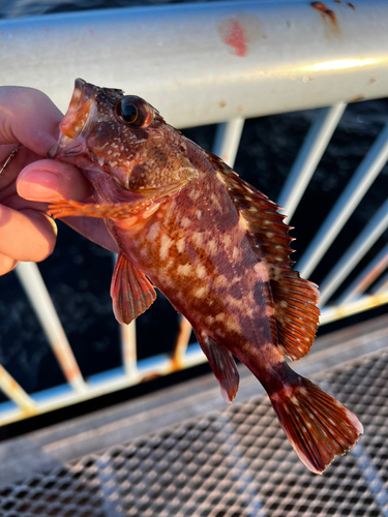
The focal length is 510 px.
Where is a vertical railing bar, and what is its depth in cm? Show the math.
Position in the image: (228, 156)
Edge pixels: (176, 367), (234, 119)
Size in the image = √((234 - 176)² + (367 - 119)²) = 255 px
Actual size ≈ 45.0 cm
Distance = focal length · actual size / size in the image = 510 · 45.0 / 255 = 90.0 cm
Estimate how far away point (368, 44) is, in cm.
80.7
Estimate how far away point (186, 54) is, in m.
0.736
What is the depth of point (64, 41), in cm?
70.0
